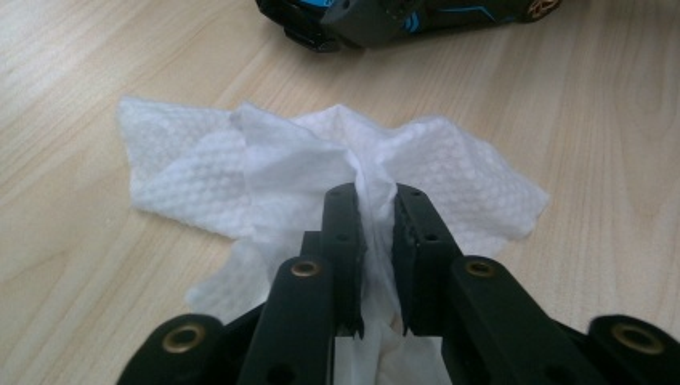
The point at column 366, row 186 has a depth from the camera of 4.0 inches.
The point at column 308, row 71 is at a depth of 5.7 inches.
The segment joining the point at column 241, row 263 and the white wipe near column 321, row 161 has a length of 1.5 inches.
